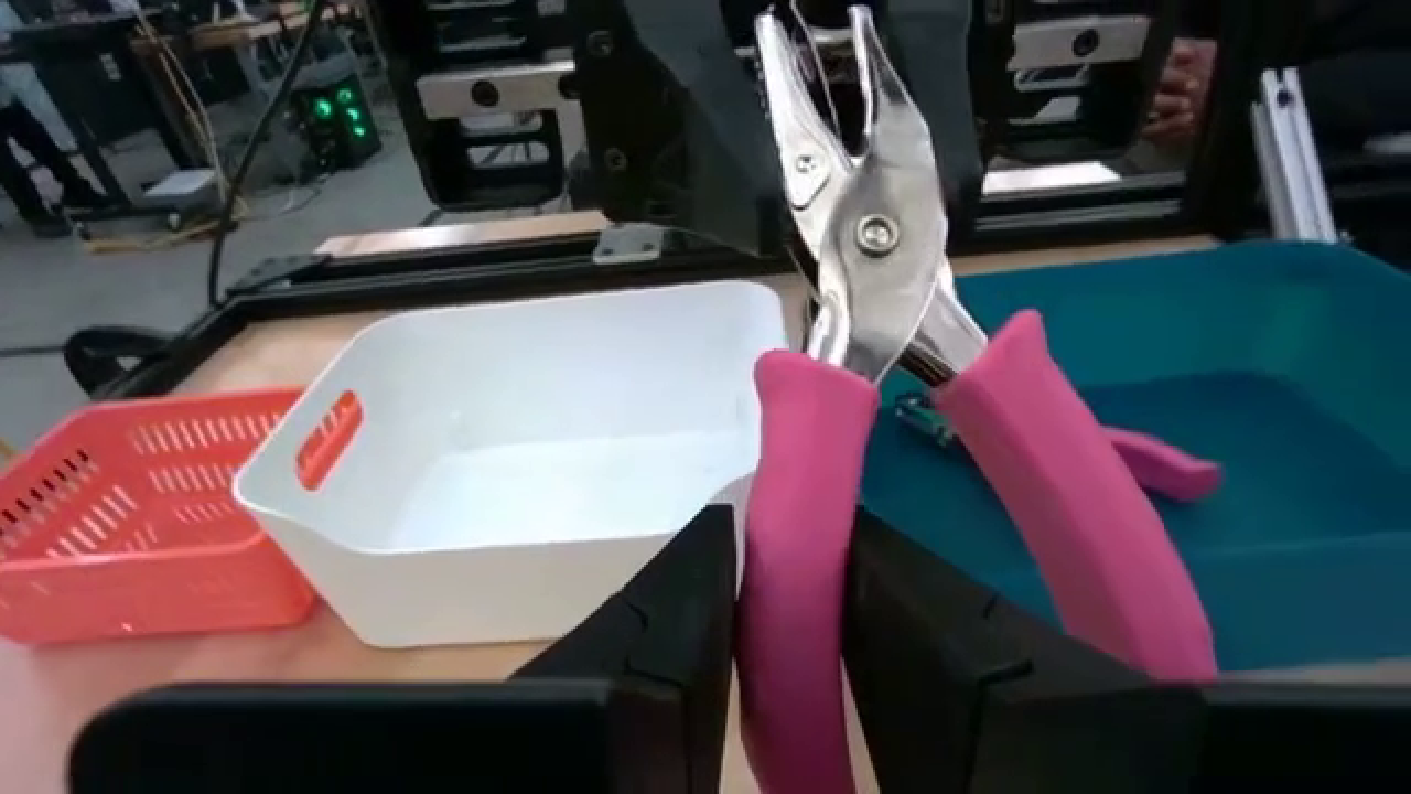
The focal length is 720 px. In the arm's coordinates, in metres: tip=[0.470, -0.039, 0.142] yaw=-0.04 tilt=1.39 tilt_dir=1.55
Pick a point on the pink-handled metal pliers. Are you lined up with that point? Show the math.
Pink-handled metal pliers: pixel (865, 197)
Spot straight below the gripper: (777, 528)
Error right in the picture: about 0.016 m
Error up in the picture: about 0.017 m
Picture right, in the arm's axes = (cos(yaw), sin(yaw)) = (cos(-0.04), sin(-0.04)) = (0.999, -0.040)
Picture up, in the arm's axes = (-sin(yaw), cos(yaw)) = (0.040, 0.999)
Move = error right * picture right + error up * picture up = 0.016 * (0.999, -0.040) + 0.017 * (0.040, 0.999) = (0.017, 0.016) m
Target = tip + move = (0.470, -0.039) + (0.017, 0.016) = (0.487, -0.023) m
Distance to move = sqrt(0.017^2 + 0.016^2) = 0.023 m
Lined up (within 0.02 m)? 0.023 >= 0.02, so no
